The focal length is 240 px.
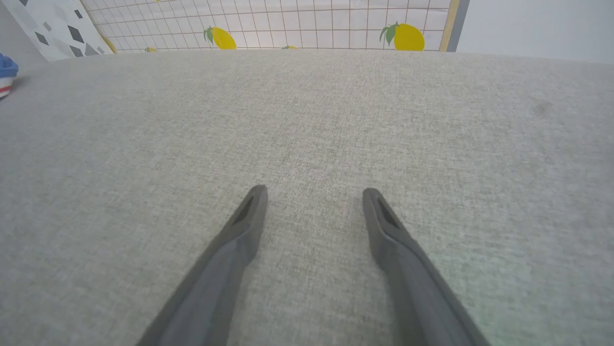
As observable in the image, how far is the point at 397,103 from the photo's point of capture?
16.3 cm

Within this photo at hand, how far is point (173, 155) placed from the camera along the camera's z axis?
0.14 metres

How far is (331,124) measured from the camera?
15.2 centimetres

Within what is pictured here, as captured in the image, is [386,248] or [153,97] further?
[153,97]

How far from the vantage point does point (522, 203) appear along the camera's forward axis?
0.328ft

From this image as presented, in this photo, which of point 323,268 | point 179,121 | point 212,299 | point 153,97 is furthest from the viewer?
point 153,97

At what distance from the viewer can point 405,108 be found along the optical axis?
0.16m

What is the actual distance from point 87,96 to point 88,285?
0.22 m

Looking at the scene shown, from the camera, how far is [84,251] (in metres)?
0.10

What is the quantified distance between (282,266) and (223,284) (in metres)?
0.03

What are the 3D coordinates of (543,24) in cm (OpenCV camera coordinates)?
(68.9, -43.2, 66.2)

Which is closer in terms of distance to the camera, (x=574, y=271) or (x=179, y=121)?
(x=574, y=271)

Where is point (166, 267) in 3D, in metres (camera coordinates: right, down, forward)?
(-0.055, 0.037, 0.094)

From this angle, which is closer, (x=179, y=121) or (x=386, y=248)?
(x=386, y=248)

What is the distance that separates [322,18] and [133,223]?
739mm

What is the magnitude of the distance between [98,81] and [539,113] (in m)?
0.39

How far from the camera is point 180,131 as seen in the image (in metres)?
0.16

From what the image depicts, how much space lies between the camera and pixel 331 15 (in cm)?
66.1

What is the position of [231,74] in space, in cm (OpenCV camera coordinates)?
(-7.1, -9.4, 22.7)

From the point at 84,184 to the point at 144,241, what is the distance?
68mm

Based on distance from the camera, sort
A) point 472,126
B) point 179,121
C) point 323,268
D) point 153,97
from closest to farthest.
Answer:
point 323,268 < point 472,126 < point 179,121 < point 153,97

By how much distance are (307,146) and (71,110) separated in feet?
0.74

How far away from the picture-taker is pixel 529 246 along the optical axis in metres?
0.09
